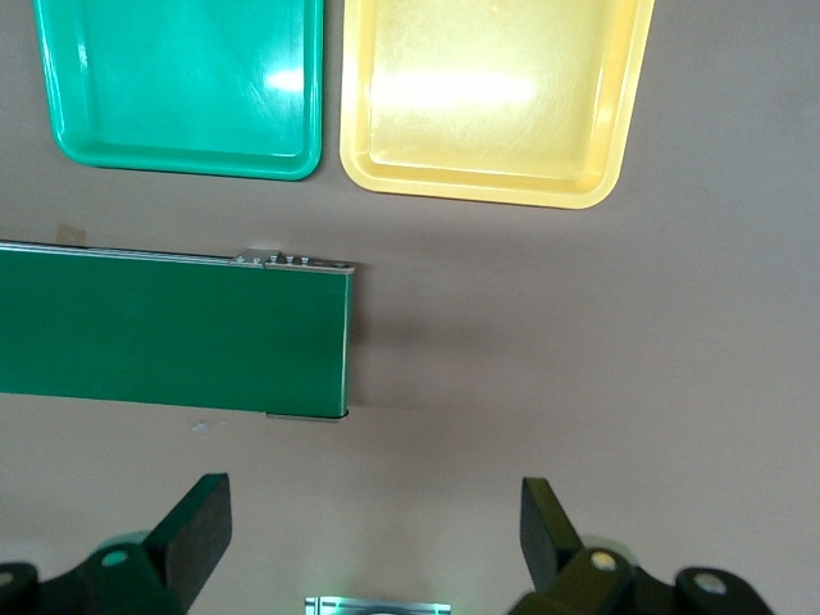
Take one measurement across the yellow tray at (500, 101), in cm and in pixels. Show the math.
Physical size: about 26.3 cm
Opposite edges: (342, 95), (631, 105)
Apparent size = sqrt((631 - 342)^2 + (105 - 95)^2) = 289 px
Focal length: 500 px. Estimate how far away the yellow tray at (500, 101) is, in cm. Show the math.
Depth = focal length * physical size / apparent size = 500 * 26.3 / 289 = 45.5 cm
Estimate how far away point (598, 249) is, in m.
0.514
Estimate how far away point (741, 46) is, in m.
0.454
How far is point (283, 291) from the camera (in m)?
0.463
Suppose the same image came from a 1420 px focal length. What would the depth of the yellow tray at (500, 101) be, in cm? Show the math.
Depth = focal length * physical size / apparent size = 1420 * 26.3 / 289 = 129.2 cm
